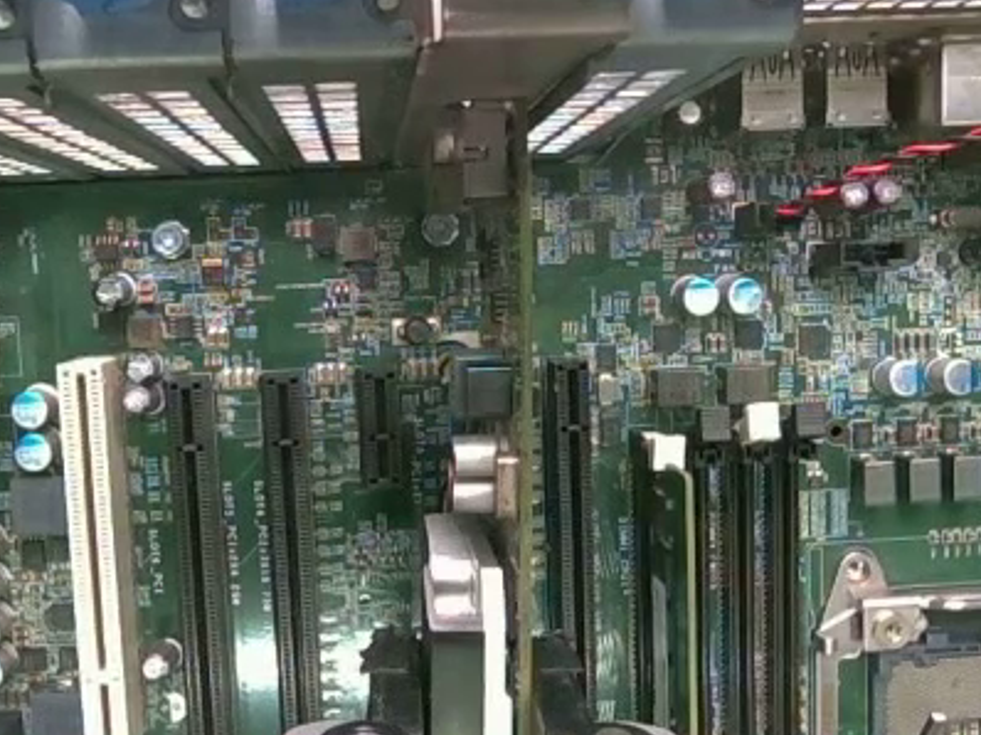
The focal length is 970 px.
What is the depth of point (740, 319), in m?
0.218
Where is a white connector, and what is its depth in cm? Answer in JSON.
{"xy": [87, 381], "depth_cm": 19.8}
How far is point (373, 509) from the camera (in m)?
0.217
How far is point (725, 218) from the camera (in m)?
0.217
